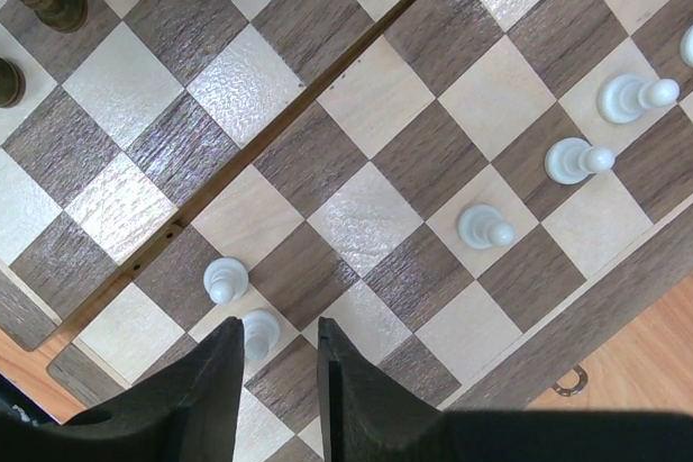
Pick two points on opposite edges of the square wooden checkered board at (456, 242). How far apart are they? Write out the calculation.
Real size ~ 13.9 cm
Opposite edges: (331, 87), (561, 372)
Apparent size = sqrt((561 - 331)**2 + (372 - 87)**2) = 366 px
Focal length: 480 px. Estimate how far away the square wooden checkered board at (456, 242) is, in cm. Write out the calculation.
Distance from the camera = focal length * real size / apparent size = 480 * 13.9 / 366 = 18.2 cm
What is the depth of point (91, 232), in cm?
17.3
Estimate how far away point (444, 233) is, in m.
0.174
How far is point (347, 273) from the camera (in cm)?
17.7
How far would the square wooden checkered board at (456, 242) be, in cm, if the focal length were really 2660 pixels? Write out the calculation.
Distance from the camera = focal length * real size / apparent size = 2660 * 13.9 / 366 = 101.0 cm
